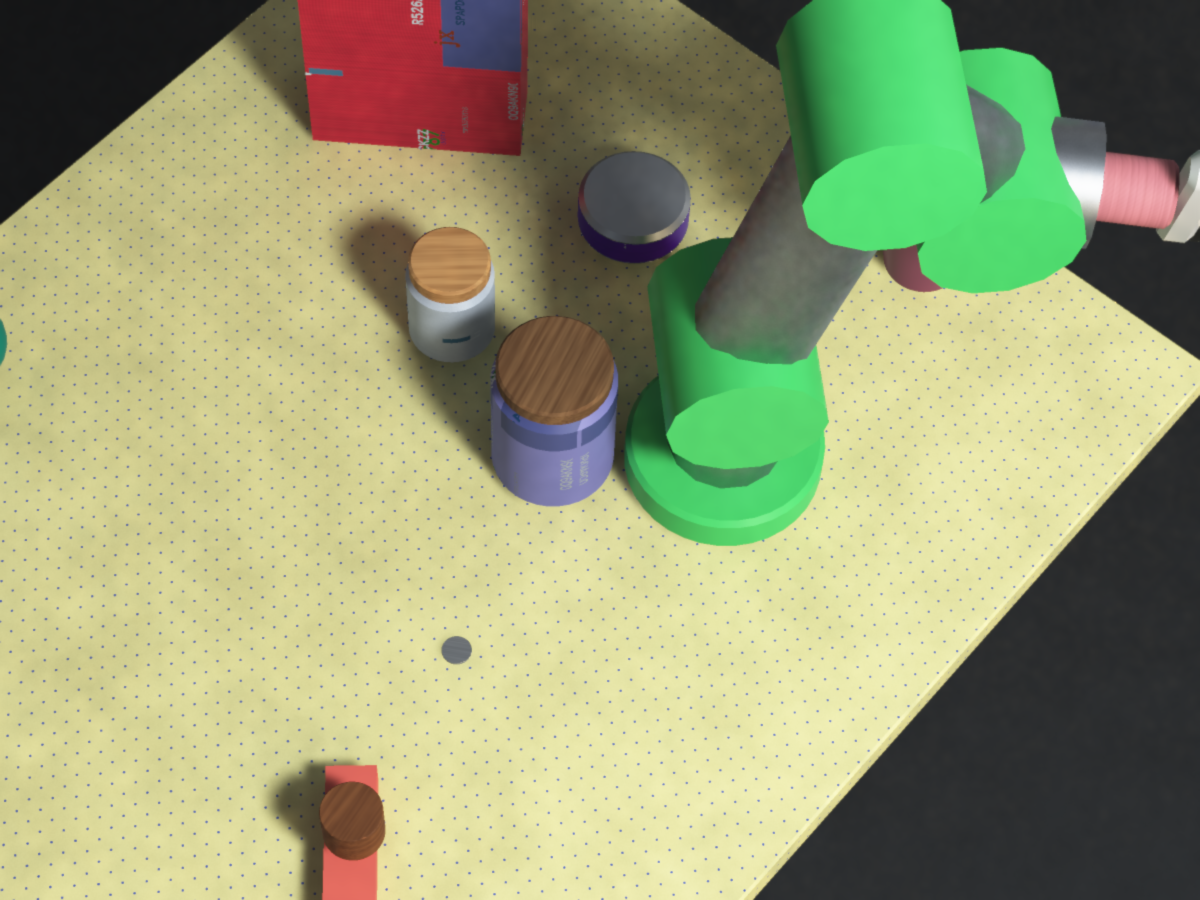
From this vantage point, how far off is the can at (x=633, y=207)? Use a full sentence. The range from the camera to the can at (x=633, y=207) is 6.8 feet.
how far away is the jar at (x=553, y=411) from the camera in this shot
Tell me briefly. The jar at (x=553, y=411) is at a depth of 6.1 feet.
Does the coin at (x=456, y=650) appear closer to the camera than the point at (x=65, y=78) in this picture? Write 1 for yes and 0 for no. 1
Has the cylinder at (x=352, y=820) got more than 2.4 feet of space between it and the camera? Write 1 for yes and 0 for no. 1
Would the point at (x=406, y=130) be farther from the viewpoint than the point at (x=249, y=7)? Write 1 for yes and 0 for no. 0
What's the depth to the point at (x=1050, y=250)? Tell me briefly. The point at (x=1050, y=250) is at a depth of 5.8 feet.
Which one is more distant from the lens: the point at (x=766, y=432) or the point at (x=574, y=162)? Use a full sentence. Looking at the point at (x=766, y=432) and the point at (x=574, y=162), the one further back is the point at (x=574, y=162).
